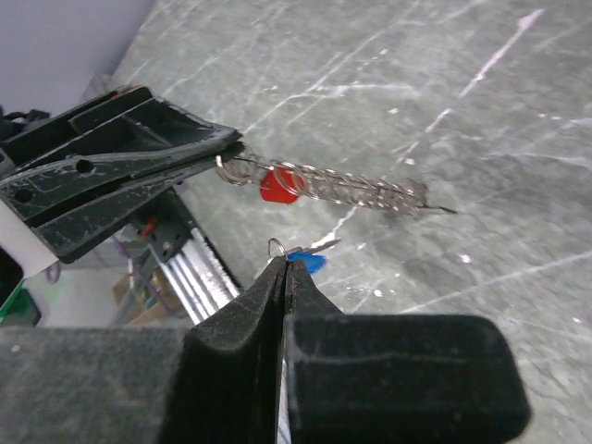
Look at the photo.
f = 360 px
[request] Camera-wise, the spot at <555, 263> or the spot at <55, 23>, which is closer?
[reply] spot at <555, 263>
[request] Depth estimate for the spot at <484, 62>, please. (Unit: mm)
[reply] 350
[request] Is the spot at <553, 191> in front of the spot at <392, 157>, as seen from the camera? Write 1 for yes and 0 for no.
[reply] 1
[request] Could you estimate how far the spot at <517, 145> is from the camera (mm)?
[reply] 332
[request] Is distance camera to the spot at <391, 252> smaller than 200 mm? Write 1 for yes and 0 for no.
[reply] 0
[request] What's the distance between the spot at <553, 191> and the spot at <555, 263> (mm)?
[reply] 62
